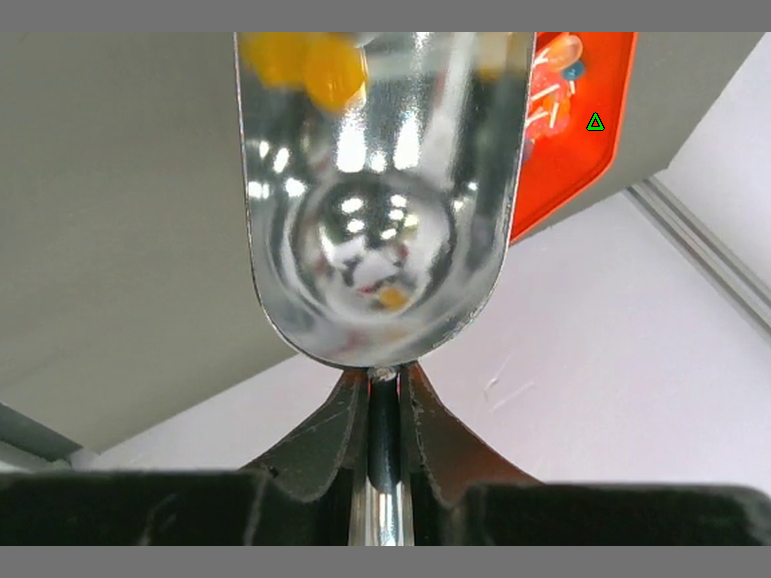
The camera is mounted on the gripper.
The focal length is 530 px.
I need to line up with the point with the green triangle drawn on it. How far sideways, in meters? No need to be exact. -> right 0.14
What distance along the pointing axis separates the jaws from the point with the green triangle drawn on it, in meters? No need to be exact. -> 0.26
